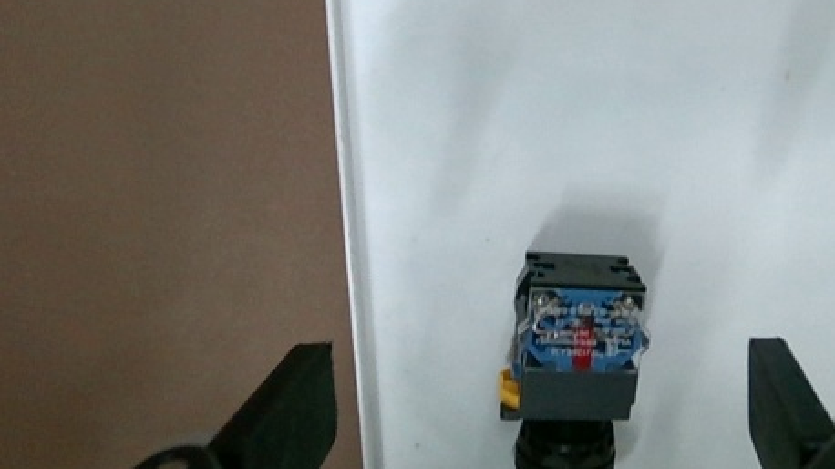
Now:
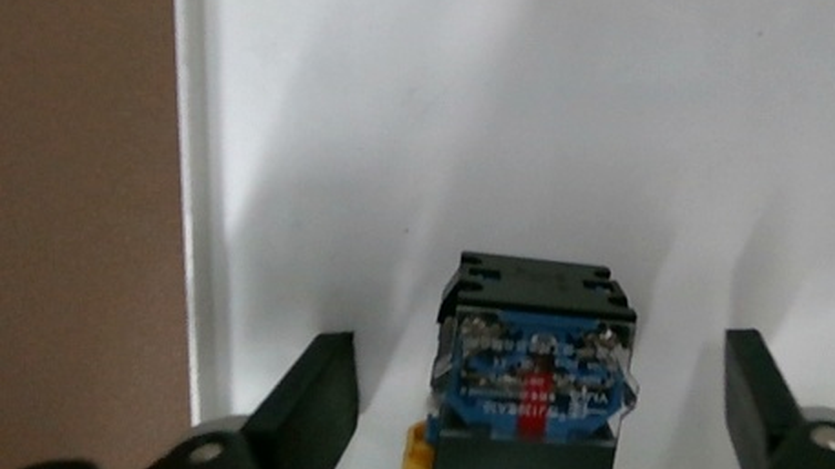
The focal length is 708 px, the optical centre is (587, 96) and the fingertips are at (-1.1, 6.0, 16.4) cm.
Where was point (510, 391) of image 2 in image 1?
[567, 340]
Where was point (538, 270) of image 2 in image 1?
[579, 261]
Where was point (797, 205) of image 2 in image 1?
[757, 204]
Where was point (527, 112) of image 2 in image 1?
[565, 155]
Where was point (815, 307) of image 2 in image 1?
[776, 274]
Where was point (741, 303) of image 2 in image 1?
[721, 275]
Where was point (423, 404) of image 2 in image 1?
[510, 352]
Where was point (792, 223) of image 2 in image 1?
[754, 217]
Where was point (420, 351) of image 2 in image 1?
[504, 317]
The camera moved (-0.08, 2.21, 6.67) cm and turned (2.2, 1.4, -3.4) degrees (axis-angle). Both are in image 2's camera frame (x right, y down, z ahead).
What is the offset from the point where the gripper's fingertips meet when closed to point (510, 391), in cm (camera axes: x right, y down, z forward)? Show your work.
In image 1: (567, 340)
Lens distortion: small
Corrected for the turn = (567, 340) rotated by (-2.2, -1.4, 3.4) degrees = (534, 369)
Disparity in x = 534 - 510 = 24 px
Pixels from centre = 534 - 587 = -53 px
Depth = (focal length · move right - pixels from centre · move ahead) / disparity = (708 · (-0.08) - (-53) · 6.67) / 24 = (-56.64 - (-353.51)) / 24 = 296.87 / 24 = 12.4 cm
Right of the camera = (x - centre x) · depth / focal length = (510 - 587) · 12.4 / 708 = -1.3 cm
Down from the camera = (y - centre y) · depth / focal length = (391 - 96) · 12.4 / 708 = 5.2 cm
Offset = (right, down, depth) - fingertips = (-1.3, 5.2, 12.4) - (-1.1, 6.0, 16.4) = (-0.2, -0.8, -4.0) cm
Is that point where the fingertips would close? maybe
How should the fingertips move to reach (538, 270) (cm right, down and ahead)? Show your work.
In image 1: (579, 261)
Lens distortion: small
Corrected for the turn = (579, 261) rotated by (-2.2, -1.4, 3.4) degrees = (551, 289)
Disparity in y = 289 - 270 = 19 px
Pixels from centre = 289 - 96 = 193 px
Depth = (focal length · move down - pixels from centre · move ahead) / disparity = (708 · 2.21 - 193 · 6.67) / 19 = (1564.68 - 1287.31) / 19 = 277.37 / 19 = 14.6 cm
Right of the camera = (x - centre x) · depth / focal length = (538 - 587) · 14.6 / 708 = -1.0 cm
Down from the camera = (y - centre y) · depth / focal length = (270 - 96) · 14.6 / 708 = 3.6 cm
Offset = (right, down, depth) - fingertips = (-1.0, 3.6, 14.6) - (-1.1, 6.0, 16.4) = (0.1, -2.4, -1.8) cm
Is that point where the fingertips would close? no
